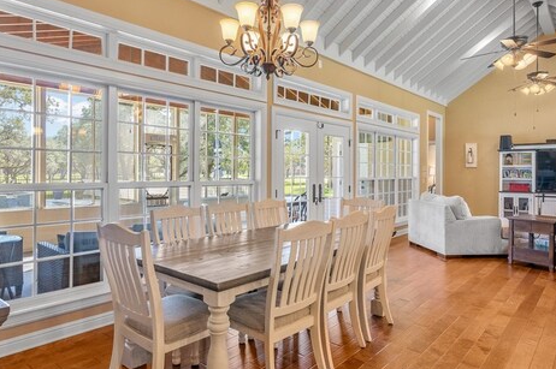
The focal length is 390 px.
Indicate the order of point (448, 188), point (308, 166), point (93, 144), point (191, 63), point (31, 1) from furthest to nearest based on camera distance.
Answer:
point (448, 188) → point (308, 166) → point (191, 63) → point (93, 144) → point (31, 1)

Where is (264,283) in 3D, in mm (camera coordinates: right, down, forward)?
(-82, 569, 2279)

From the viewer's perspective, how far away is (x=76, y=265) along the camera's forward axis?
127 inches

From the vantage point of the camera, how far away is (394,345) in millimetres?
3011

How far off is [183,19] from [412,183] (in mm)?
6135

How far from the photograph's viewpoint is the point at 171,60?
3754 millimetres

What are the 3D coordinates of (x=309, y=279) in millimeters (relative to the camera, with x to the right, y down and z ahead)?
(189, 566, 2361)

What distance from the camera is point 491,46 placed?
8.02 meters

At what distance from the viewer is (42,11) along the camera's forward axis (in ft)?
9.34

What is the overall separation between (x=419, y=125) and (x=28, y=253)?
7.69 metres

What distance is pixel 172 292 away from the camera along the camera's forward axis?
2.83 meters

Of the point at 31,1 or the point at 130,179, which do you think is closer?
the point at 31,1

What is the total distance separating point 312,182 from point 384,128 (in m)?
2.42

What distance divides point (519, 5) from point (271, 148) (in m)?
5.68

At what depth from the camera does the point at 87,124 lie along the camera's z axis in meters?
3.26

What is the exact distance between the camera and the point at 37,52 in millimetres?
2761

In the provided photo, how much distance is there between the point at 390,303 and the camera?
12.9 ft

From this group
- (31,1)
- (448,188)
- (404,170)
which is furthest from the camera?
(448,188)

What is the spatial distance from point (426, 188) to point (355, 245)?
6.86 m

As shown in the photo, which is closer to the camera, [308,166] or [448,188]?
[308,166]

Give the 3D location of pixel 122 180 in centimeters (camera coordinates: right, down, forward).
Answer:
(-141, -3, 346)

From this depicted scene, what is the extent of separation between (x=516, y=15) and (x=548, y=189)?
11.8 ft

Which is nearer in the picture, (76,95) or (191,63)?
(76,95)
